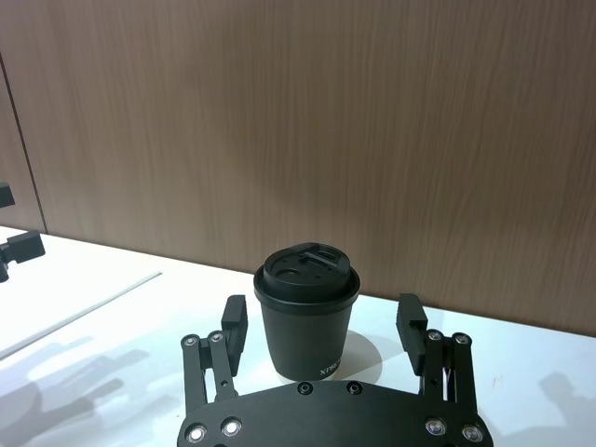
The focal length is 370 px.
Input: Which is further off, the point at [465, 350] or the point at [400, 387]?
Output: The point at [400, 387]
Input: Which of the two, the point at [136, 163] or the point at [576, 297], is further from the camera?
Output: The point at [136, 163]
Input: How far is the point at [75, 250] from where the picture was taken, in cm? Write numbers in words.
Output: Fifty-six centimetres
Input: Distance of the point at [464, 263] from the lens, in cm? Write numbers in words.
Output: Forty-one centimetres
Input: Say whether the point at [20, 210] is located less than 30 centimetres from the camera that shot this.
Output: No
